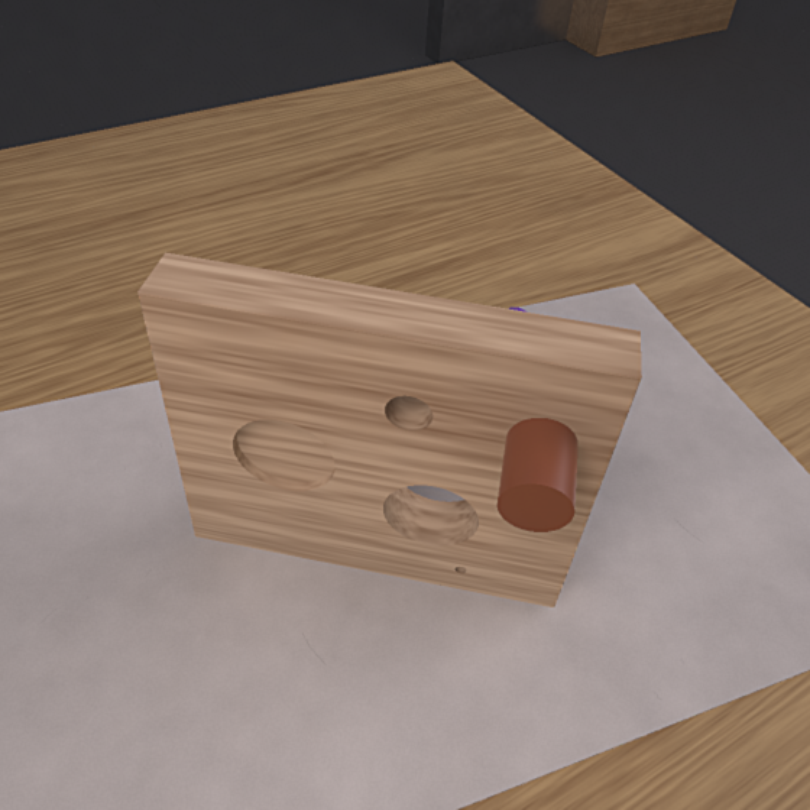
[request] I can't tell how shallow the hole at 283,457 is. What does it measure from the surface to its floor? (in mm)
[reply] 5 millimeters
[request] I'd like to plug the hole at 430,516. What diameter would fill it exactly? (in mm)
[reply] 41 millimeters
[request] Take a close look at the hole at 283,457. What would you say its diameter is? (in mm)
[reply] 44 millimeters
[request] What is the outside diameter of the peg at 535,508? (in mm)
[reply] 26 millimeters
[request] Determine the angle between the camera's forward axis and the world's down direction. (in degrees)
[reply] 44°
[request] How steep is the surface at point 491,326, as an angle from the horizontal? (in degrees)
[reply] 0°
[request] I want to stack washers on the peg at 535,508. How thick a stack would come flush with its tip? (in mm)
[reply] 31 millimeters
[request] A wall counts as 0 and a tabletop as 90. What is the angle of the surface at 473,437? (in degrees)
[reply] 0°
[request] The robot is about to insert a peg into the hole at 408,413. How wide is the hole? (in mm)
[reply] 18 millimeters
